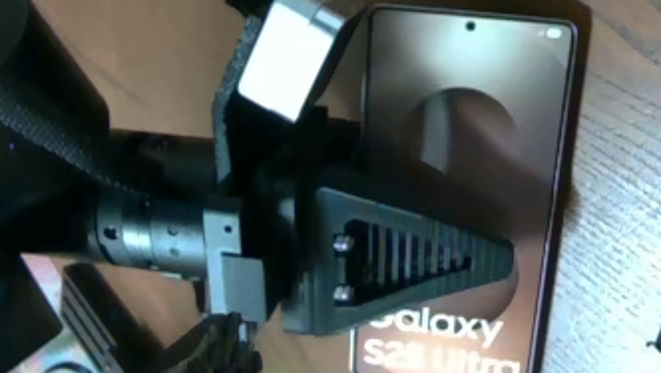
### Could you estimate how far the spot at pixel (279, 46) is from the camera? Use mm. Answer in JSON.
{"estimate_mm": 210}

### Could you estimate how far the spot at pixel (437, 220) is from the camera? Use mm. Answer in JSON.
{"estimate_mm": 227}

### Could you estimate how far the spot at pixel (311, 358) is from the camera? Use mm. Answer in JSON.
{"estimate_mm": 402}

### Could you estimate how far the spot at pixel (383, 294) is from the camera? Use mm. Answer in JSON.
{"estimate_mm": 241}

